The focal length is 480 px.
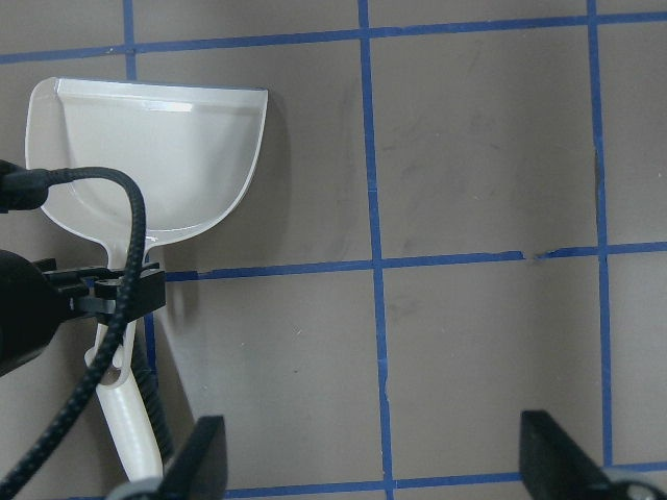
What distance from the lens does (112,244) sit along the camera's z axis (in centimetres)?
46.9

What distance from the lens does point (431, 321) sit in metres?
0.511

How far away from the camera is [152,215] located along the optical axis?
0.503m

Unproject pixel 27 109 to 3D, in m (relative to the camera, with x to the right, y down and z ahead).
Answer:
(-0.324, -0.142, 0.497)

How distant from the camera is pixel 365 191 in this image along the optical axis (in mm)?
504

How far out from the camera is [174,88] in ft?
1.615

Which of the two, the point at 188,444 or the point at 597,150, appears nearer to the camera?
the point at 188,444

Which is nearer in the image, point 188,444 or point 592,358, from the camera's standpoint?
point 188,444

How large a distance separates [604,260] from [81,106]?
569mm

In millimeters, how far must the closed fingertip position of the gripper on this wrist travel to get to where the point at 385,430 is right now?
384

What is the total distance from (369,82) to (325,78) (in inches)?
1.79

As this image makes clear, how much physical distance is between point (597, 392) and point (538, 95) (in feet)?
1.055

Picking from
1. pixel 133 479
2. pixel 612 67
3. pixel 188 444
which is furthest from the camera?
pixel 612 67

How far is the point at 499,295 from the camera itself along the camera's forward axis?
0.509m

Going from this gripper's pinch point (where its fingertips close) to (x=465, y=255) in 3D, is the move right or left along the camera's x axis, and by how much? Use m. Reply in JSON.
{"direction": "right", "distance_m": 0.121}

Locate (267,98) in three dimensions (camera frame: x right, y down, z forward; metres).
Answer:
(-0.074, -0.152, 0.494)

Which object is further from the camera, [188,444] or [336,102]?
[336,102]

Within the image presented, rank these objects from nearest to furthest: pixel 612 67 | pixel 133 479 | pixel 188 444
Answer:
1. pixel 188 444
2. pixel 133 479
3. pixel 612 67

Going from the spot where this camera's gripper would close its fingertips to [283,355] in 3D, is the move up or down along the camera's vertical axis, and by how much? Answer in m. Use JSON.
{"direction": "down", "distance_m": 0.056}

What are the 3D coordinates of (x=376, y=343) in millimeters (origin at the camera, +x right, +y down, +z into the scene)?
(39, 103, 512)

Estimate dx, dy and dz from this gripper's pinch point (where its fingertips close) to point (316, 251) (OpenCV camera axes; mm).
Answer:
(-35, -55, 347)

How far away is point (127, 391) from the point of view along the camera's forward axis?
455 mm

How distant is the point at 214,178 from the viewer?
50.2 cm

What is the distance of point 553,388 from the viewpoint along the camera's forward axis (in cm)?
51.4

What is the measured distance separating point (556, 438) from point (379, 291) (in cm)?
38.3

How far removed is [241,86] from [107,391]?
0.325 m

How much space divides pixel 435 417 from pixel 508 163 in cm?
28.0
